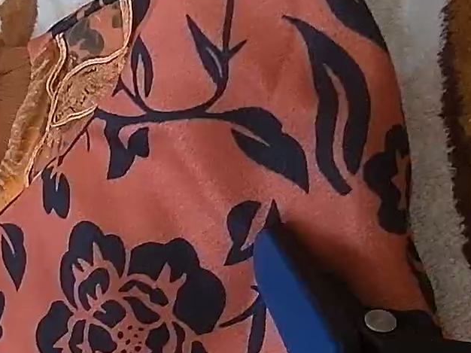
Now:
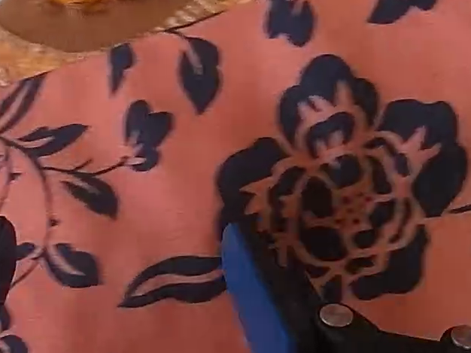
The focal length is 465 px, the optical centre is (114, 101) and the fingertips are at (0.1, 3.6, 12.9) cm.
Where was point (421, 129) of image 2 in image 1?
[166, 265]
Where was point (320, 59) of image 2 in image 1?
[78, 226]
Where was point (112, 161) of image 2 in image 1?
out of view
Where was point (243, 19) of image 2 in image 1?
[30, 200]
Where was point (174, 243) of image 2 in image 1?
out of view
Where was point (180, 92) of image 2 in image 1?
[5, 273]
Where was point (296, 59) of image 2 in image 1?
[64, 229]
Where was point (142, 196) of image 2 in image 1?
out of view
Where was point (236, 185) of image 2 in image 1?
[50, 343]
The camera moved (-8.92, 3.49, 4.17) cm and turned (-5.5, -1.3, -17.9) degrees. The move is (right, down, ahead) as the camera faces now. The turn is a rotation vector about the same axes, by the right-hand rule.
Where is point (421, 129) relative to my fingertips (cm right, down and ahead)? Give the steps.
Same point in image 1: (166, 265)
Lens distortion: too large to triangulate
Estimated depth ≈ 10.9 cm
Right of the camera ≈ 8.6 cm
Down from the camera ≈ 0.8 cm
From the fingertips = (right, down, depth) - fingertips = (8.6, 0.8, 10.9) - (0.1, 3.6, 12.9) = (8.5, -2.8, -2.0) cm
Would the fingertips close on that exact spot? no
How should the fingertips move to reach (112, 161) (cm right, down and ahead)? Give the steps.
Same point in image 1: out of view, so can't triangulate
Estimated depth ≈ 16.0 cm
Right of the camera = (x - centre x) × depth / focal length = (112 - 114) × 16.0 / 465 = -0.1 cm
Down from the camera = (y - centre y) × depth / focal length = (161 - 101) × 16.0 / 465 = 2.1 cm
From the fingertips = (right, down, depth) - fingertips = (-0.1, 2.1, 16.0) - (0.1, 3.6, 12.9) = (-0.2, -1.5, 3.1) cm
Would the fingertips close on that exact spot? no
